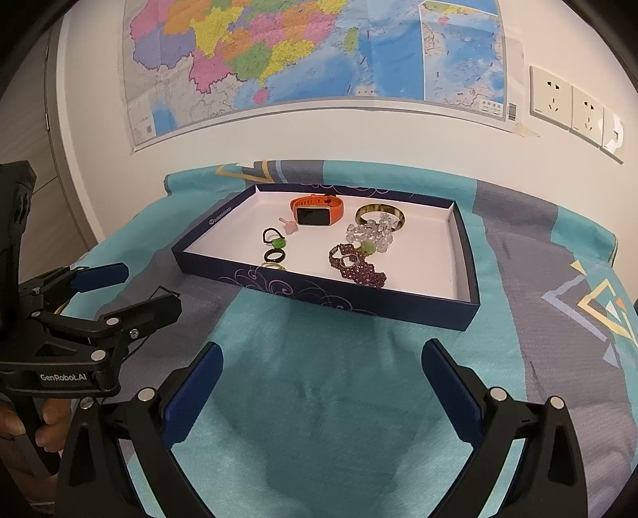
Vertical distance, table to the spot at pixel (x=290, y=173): 0.8 inches
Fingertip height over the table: 1.5 inches
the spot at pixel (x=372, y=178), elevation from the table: 0.8 inches
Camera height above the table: 5.9 inches
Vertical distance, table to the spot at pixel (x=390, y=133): 3.7 inches
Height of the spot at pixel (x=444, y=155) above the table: 2.7 inches
